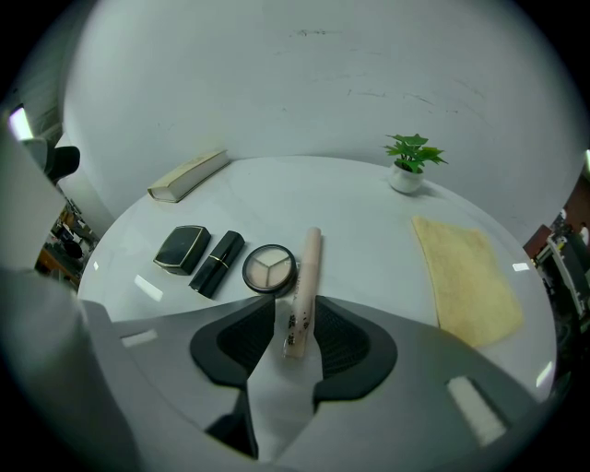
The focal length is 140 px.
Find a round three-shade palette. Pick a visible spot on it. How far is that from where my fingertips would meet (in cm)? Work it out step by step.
Where the fingertips would meet: pixel (286, 297), depth ≈ 10.7 cm
Round three-shade palette: pixel (271, 268), depth ≈ 12.2 cm
Forward = object depth - fingertip depth = 12.2 - 10.7 = 1.5 cm
Right of the fingertips ≈ -1.4 cm
Down from the fingertips ≈ -1.9 cm
Straight-line distance = √(forward² + right² + down²) = √(1.5² + (-1.4)² + (-1.9)²) = 2.8 cm
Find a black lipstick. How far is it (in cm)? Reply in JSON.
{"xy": [218, 264], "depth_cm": 12.7}
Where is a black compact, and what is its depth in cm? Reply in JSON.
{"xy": [182, 249], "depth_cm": 14.1}
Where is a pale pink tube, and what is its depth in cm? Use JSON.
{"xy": [302, 286], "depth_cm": 11.3}
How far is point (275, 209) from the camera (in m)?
0.205
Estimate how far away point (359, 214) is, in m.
0.181
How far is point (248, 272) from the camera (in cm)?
12.0
